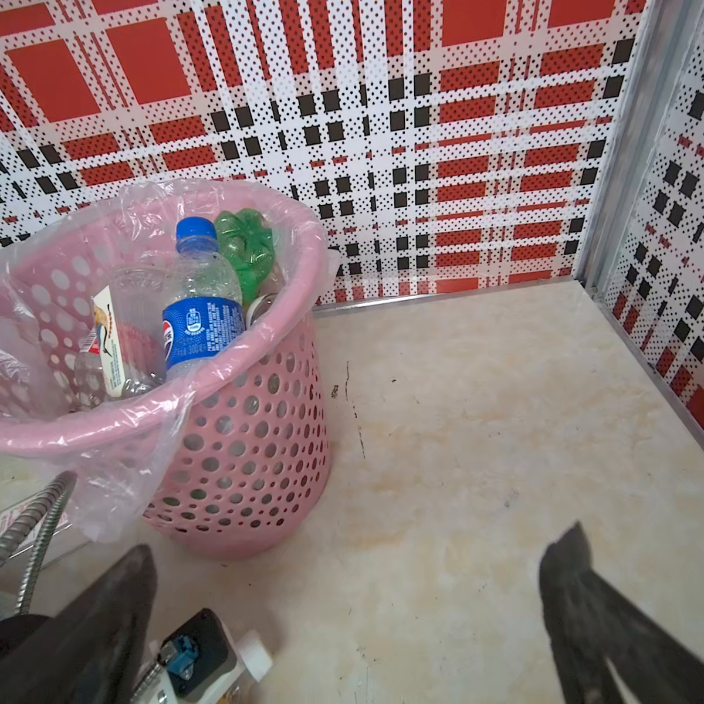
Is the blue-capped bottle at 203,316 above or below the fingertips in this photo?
Above.
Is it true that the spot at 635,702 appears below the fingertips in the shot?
Yes.
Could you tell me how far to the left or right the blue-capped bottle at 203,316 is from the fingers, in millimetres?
96 millimetres left.
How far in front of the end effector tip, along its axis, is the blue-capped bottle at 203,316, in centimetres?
18.7 centimetres.
